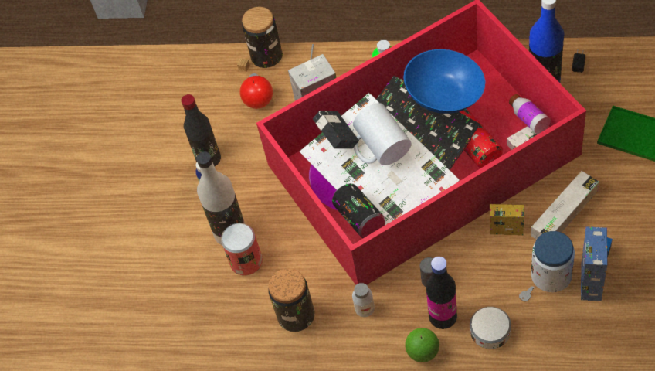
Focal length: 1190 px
Distance from camera to point 403,100: does it exceed 6 m? Reply YES or NO. NO.
Compare the mug at 381,135 with point 450,8: which one is closer to the camera? mug at 381,135
What is the depth value of the box at 506,219 (meters)? Number only. 2.55
Is point 17,172 more remote from the camera than point 587,280? Reply YES or NO. YES.
Camera distance of point 384,256 (meters)? Number only. 2.53
what's the real distance the box at 506,219 to point 534,228
Answer in meters. Number only. 0.06
